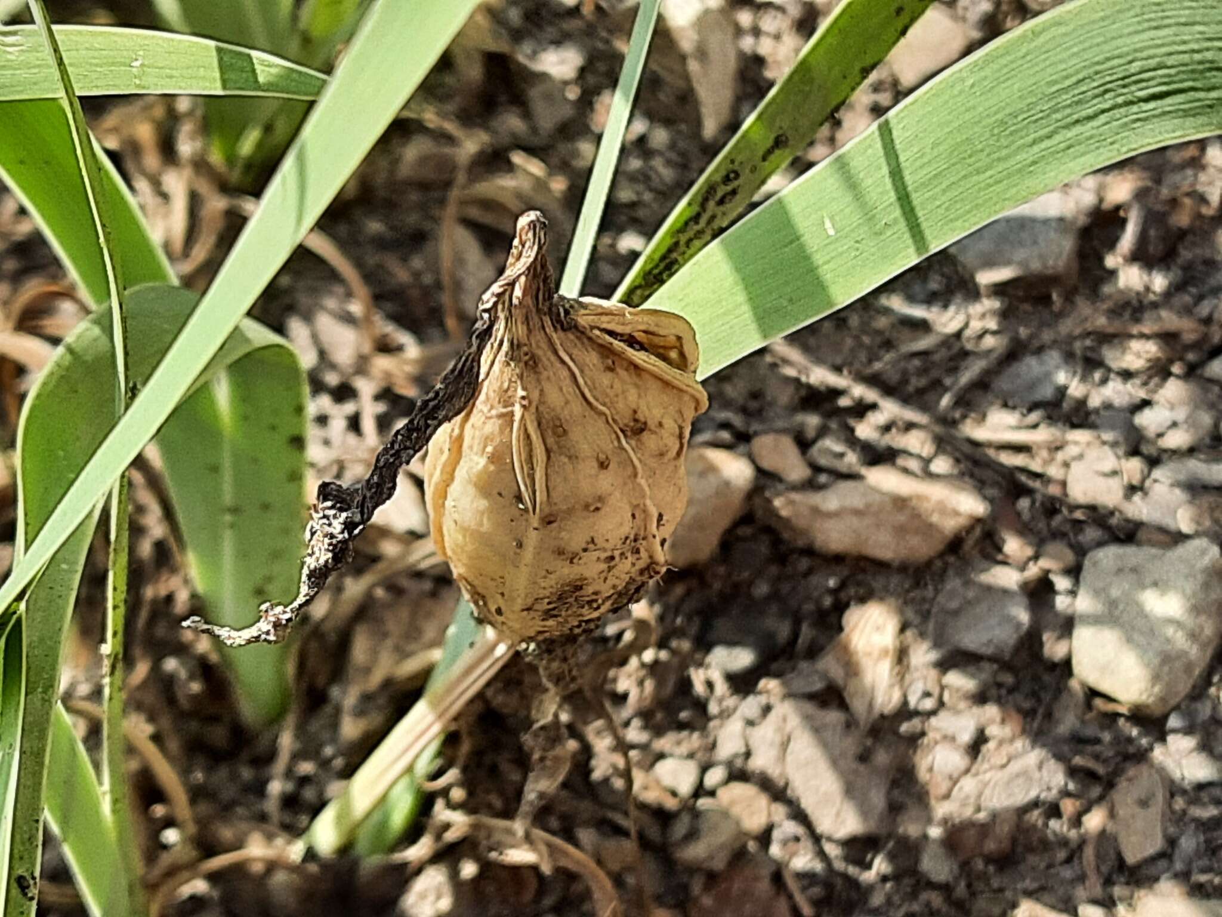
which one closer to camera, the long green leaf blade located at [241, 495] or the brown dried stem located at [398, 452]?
brown dried stem

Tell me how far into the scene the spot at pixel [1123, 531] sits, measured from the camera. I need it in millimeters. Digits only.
317

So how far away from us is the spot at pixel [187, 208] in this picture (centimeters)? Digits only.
36.8

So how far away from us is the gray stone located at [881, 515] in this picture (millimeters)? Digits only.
320

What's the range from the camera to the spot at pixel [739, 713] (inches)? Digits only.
12.3

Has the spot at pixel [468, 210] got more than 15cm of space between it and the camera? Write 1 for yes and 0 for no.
1

